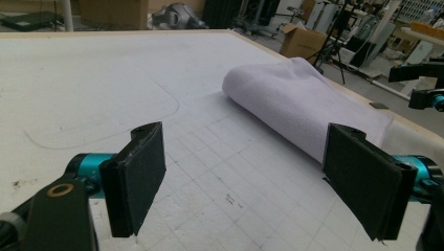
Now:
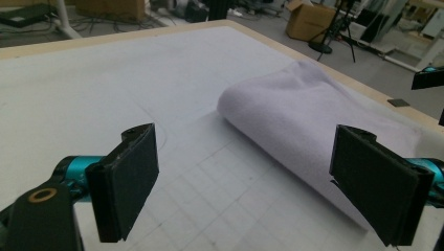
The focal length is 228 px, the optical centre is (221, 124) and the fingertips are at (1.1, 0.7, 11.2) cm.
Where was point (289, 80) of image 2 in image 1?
[283, 70]
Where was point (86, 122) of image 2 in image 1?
[111, 89]
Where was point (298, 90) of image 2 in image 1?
[291, 80]
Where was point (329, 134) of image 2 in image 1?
[315, 107]
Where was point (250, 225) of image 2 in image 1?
[249, 169]
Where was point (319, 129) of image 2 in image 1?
[308, 103]
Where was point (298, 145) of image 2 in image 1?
[290, 112]
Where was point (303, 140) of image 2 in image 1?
[294, 108]
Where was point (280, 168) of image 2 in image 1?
[275, 135]
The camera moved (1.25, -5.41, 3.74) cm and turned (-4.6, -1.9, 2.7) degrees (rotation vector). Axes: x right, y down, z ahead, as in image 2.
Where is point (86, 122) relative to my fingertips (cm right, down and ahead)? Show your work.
Same point in image 1: (111, 89)
Lens distortion: small
Corrected for the turn = (111, 89) rotated by (4.6, 1.9, -2.7) degrees = (117, 76)
Shift in y = 76 - 122 = -46 px
Pixels from centre = 76 - 124 = -48 px
Depth = (focal length · move down - pixels from centre · move ahead) / shift = (228 · (-5.41) - (-48) · 3.74) / (-46) = (-1233.48 - (-179.52)) / (-46) = -1053.96 / (-46) = 22.9 cm
Right of the camera = (x - centre x) · depth / focal length = (86 - 221) · 22.9 / 228 = -13.6 cm
Down from the camera = (y - centre y) · depth / focal length = (122 - 124) · 22.9 / 228 = -0.2 cm
From the fingertips = (right, down, depth) - fingertips = (-13.6, -0.2, 22.9) - (1.1, 0.7, 11.2) = (-14.7, -0.9, 11.7) cm
Between the fingers? no
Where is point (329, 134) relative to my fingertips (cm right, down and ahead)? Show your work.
Same point in image 1: (315, 107)
Lens distortion: small
Corrected for the turn = (315, 107) rotated by (4.6, 1.9, -2.7) degrees = (324, 83)
Shift in y = 83 - 134 = -51 px
Pixels from centre = 83 - 124 = -41 px
Depth = (focal length · move down - pixels from centre · move ahead) / shift = (228 · (-5.41) - (-41) · 3.74) / (-51) = (-1233.48 - (-153.34)) / (-51) = -1080.14 / (-51) = 21.2 cm
Right of the camera = (x - centre x) · depth / focal length = (329 - 221) · 21.2 / 228 = 10.0 cm
Down from the camera = (y - centre y) · depth / focal length = (134 - 124) · 21.2 / 228 = 0.9 cm
From the fingertips = (right, down, depth) - fingertips = (10.0, 0.9, 21.2) - (1.1, 0.7, 11.2) = (8.9, 0.2, 10.0) cm
Between the fingers? no
